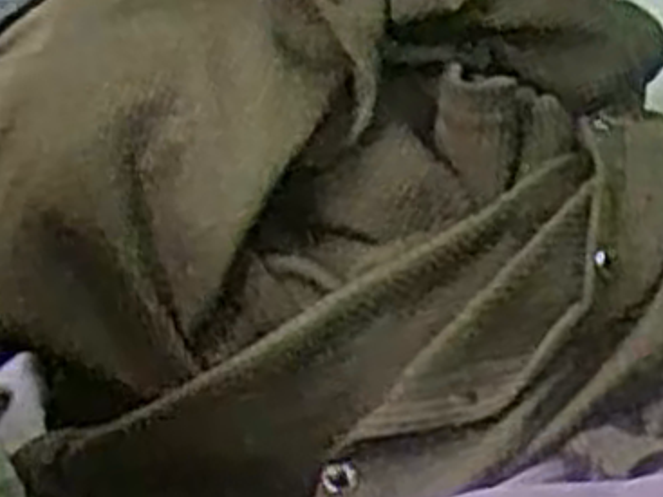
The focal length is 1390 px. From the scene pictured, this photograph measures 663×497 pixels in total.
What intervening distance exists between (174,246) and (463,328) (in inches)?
4.47

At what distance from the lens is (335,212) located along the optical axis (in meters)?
0.530

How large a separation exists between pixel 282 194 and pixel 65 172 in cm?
8.9

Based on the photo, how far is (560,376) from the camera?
0.529m

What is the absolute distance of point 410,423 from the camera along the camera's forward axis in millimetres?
522

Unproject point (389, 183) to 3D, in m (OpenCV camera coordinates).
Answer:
(0.022, -0.025, 0.537)

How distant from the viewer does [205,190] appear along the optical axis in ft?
1.727

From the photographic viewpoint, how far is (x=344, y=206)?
1.740ft

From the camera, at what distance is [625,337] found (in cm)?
53.5

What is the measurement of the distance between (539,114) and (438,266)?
77 millimetres

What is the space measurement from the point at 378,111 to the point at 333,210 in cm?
4.4

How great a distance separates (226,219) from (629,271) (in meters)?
0.154

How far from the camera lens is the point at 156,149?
52.8 cm

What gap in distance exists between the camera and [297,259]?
1.751 feet

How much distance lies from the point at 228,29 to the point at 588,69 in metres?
0.159

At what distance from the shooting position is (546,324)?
20.83 inches

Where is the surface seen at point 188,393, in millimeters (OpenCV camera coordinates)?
(-54, 54, 520)

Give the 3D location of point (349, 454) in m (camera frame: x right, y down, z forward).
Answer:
(0.006, 0.077, 0.526)
